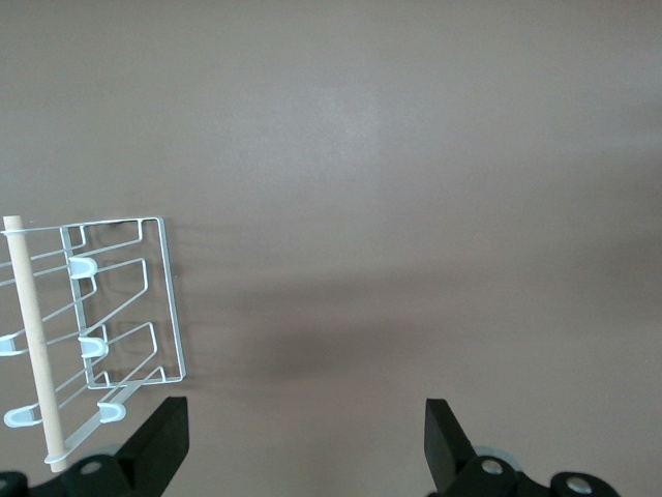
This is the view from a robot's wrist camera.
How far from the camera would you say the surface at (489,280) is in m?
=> 0.538
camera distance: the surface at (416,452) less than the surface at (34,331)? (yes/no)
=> no
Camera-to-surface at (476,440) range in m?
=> 0.573
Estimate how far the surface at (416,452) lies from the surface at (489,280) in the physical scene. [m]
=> 0.271
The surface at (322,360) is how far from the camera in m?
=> 0.554
